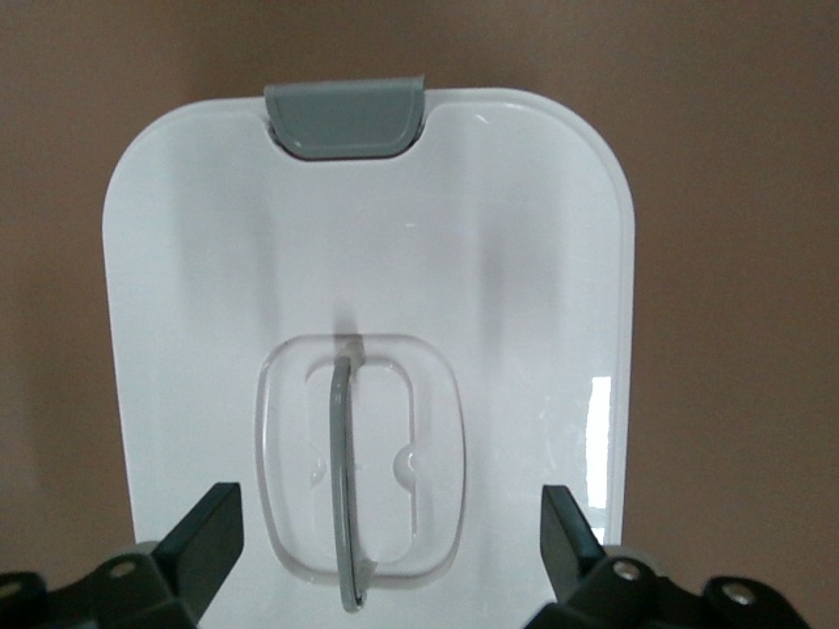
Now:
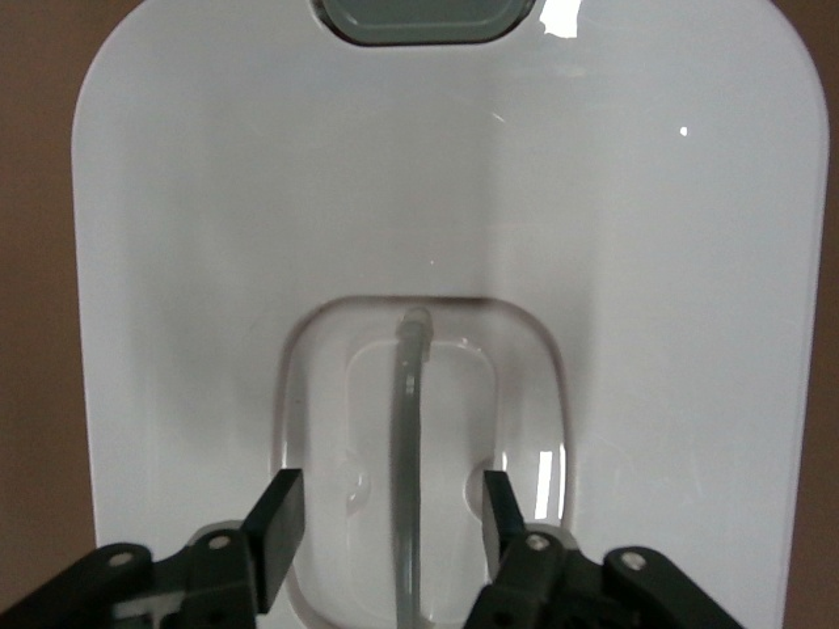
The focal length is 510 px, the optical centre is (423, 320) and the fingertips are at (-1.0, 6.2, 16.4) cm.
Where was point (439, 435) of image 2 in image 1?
[372, 431]
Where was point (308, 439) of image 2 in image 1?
[281, 435]
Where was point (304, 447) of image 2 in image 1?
[278, 441]
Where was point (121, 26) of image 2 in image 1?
[136, 142]
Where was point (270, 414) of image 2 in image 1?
[252, 419]
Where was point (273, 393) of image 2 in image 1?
[254, 404]
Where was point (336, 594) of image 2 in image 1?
[306, 543]
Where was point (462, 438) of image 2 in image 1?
[388, 432]
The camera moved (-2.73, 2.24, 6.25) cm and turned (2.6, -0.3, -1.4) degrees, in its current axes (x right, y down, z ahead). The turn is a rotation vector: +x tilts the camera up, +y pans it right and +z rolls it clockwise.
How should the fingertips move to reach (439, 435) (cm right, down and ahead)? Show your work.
Match in image 1: (372, 431)
Lens distortion: small
Corrected for the turn = (372, 431) rotated by (-2.6, 0.3, 1.4) degrees = (371, 454)
Shift in x = 371 - 439 = -68 px
Pixels from centre = 371 - 423 = -52 px
Depth = (focal length * move right - pixels from centre * move ahead) / shift = (510 * (-2.73) - (-52) * 6.25) / (-68) = (-1392.3 - (-325)) / (-68) = -1067.3 / (-68) = 15.7 cm
Right of the camera = (x - centre x) * depth / focal length = (439 - 423) * 15.7 / 510 = 0.5 cm
Down from the camera = (y - centre y) * depth / focal length = (435 - 320) * 15.7 / 510 = 3.5 cm
From the fingertips = (right, down, depth) - fingertips = (0.5, 3.5, 15.7) - (-1.0, 6.2, 16.4) = (1.5, -2.7, -0.7) cm
Would the fingertips close on that exact spot? no
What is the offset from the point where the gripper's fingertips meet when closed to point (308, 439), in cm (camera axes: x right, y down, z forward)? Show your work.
Match in image 1: (281, 435)
Lens distortion: small
Corrected for the turn = (281, 435) rotated by (-2.6, 0.3, 1.4) degrees = (279, 456)
Shift in x = 279 - 308 = -29 px
Pixels from centre = 279 - 423 = -144 px
Depth = (focal length * move right - pixels from centre * move ahead) / shift = (510 * (-2.73) - (-144) * 6.25) / (-29) = (-1392.3 - (-900)) / (-29) = -492.3 / (-29) = 17.0 cm
Right of the camera = (x - centre x) * depth / focal length = (308 - 423) * 17.0 / 510 = -3.8 cm
Down from the camera = (y - centre y) * depth / focal length = (439 - 320) * 17.0 / 510 = 4.0 cm
From the fingertips = (right, down, depth) - fingertips = (-3.8, 4.0, 17.0) - (-1.0, 6.2, 16.4) = (-2.8, -2.2, 0.6) cm
Would the fingertips close on that exact spot? no
